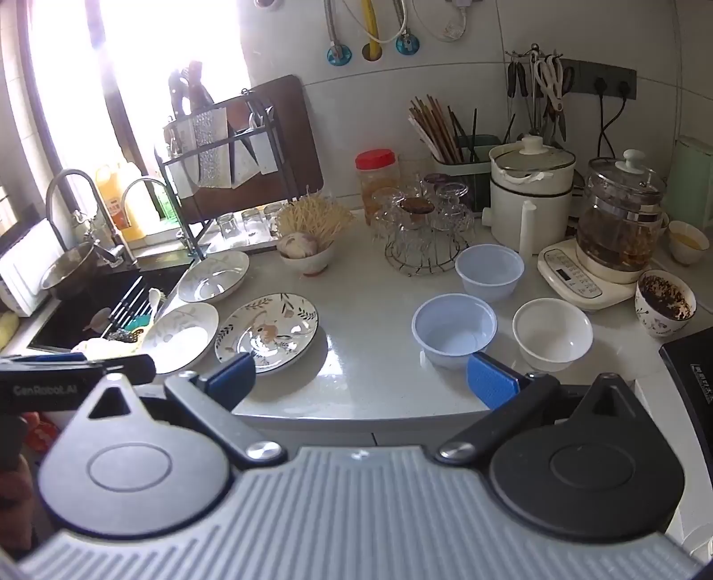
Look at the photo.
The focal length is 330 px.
Do you think the spot at [289, 321] or the spot at [367, 89] is closer to the camera?
The spot at [289, 321].

Please report the distance between the lens and the spot at [448, 32]. No need to be exact.
0.58 m.

What's the range from the camera to the spot at [165, 33]? No need to be exact.
0.65 m.

Tell me the distance between the camera and the spot at [234, 321]. No need to be exact.
0.56 m.

How far apart are the spot at [495, 243] and the spot at [367, 89] in real space, point to point? No need to be exact.
0.45 m.

Straight-line distance, the spot at [289, 321] to the spot at [297, 254]? No need to be exact.
0.13 m.

